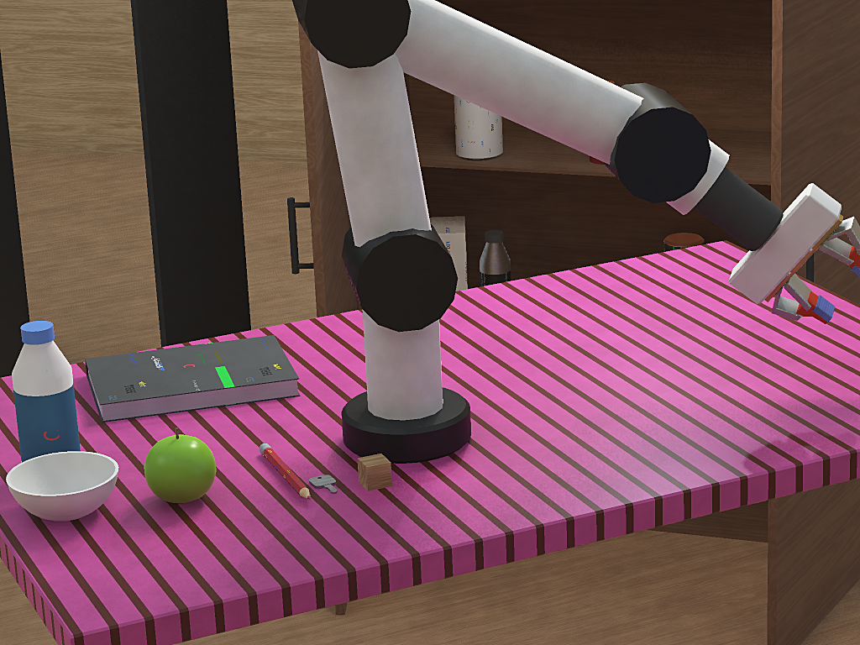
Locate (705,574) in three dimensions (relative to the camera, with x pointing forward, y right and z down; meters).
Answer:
(3.433, 0.421, 0.387)

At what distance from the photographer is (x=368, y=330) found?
6.914 feet

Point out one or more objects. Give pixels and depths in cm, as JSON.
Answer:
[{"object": "book", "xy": [191, 378], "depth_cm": 229.1}, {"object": "pencil", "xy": [285, 470], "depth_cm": 208.0}]

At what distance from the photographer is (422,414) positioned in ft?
6.96

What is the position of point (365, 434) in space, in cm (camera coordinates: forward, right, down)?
(210.9, -6.0, 10.5)

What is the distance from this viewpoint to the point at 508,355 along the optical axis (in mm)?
2370

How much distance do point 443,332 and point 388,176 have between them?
0.44 meters

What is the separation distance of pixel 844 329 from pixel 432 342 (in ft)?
1.74

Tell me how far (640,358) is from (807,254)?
0.807 feet

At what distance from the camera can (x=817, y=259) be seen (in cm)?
304.8

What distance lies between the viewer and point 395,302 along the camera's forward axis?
2062 mm

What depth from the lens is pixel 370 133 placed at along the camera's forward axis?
202.2 cm

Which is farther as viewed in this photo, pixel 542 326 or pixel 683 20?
pixel 683 20

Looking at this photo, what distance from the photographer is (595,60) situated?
3659mm

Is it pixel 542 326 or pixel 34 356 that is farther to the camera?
pixel 542 326

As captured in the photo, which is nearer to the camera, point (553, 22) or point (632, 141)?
point (632, 141)

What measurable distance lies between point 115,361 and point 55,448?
0.27m

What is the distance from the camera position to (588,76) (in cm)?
211.4
